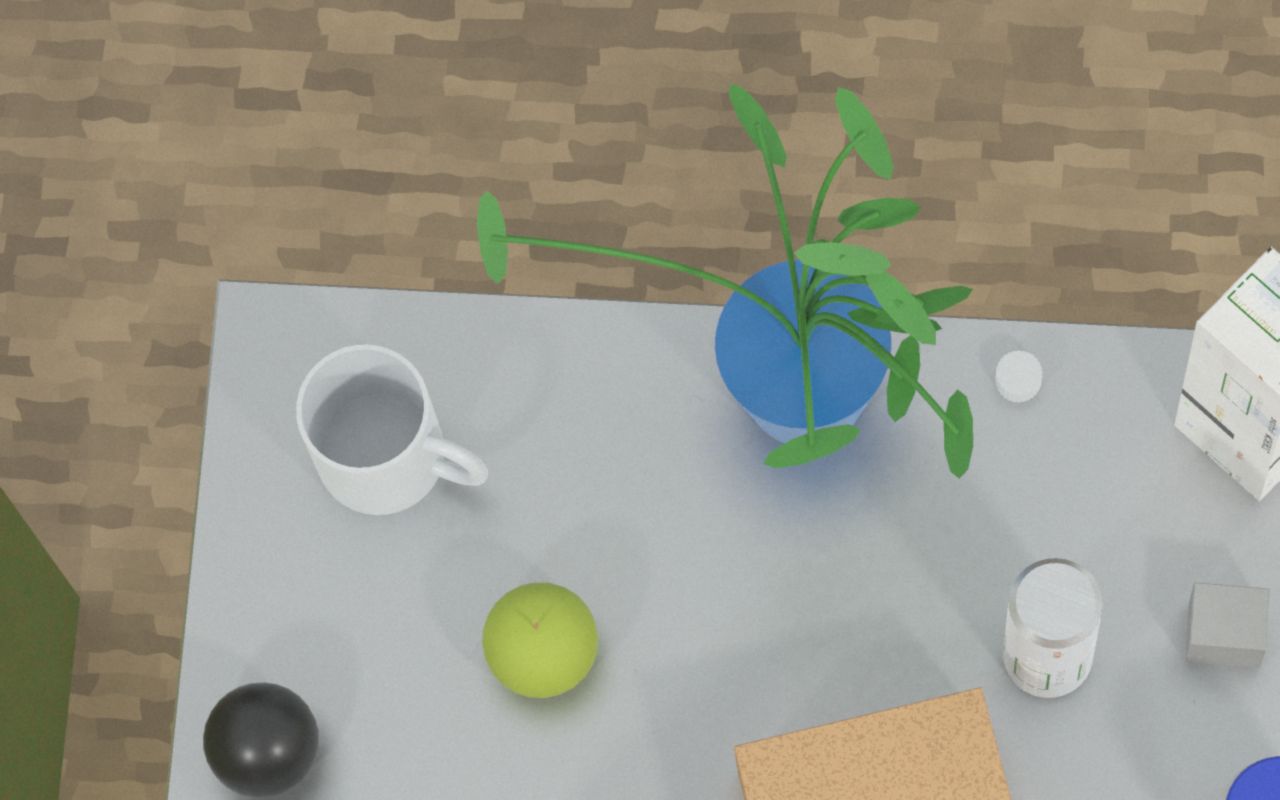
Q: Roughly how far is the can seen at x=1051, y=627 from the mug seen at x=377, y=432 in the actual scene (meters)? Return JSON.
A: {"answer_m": 0.45}
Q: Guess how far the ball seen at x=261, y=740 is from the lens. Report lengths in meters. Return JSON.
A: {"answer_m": 2.61}
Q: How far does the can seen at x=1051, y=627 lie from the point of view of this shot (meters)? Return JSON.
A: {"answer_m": 2.54}
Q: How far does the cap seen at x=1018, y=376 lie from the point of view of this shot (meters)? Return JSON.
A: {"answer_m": 2.70}
